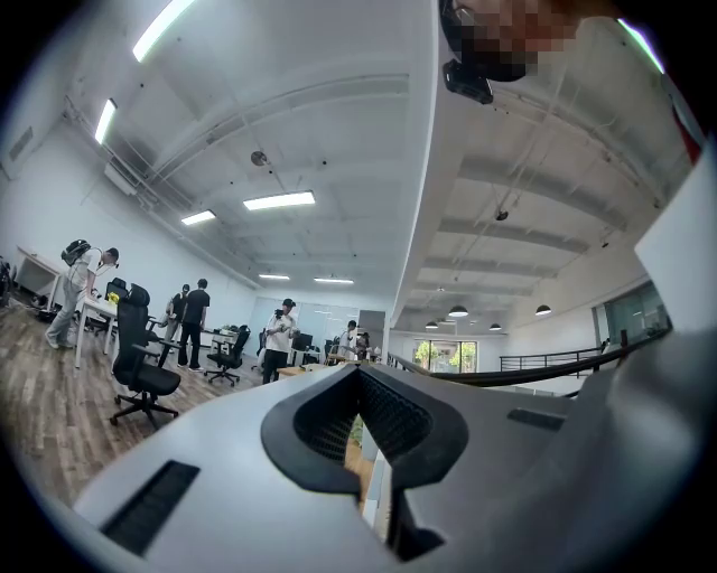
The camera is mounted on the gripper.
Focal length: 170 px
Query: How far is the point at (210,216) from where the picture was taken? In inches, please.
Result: That's 98.5 in.
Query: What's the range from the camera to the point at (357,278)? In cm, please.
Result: Close to 626.9 cm.
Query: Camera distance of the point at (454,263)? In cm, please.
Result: 465.5 cm, roughly.
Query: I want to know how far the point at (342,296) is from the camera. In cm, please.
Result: 608.0 cm or so.
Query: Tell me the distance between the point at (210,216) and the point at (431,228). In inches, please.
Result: Looks like 147.9 in.
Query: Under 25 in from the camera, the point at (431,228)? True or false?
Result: False.
